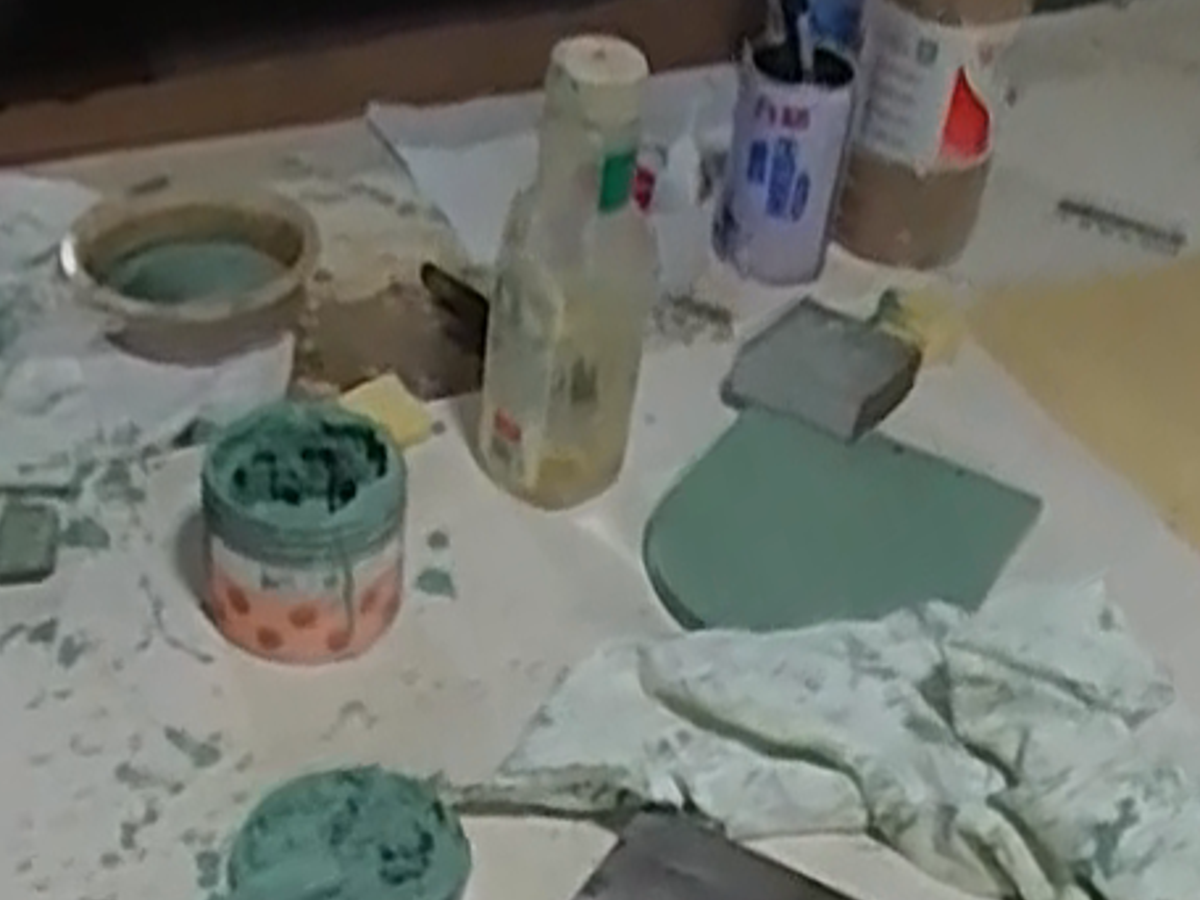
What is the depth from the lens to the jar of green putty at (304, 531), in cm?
72.2
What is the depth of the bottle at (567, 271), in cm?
75.2
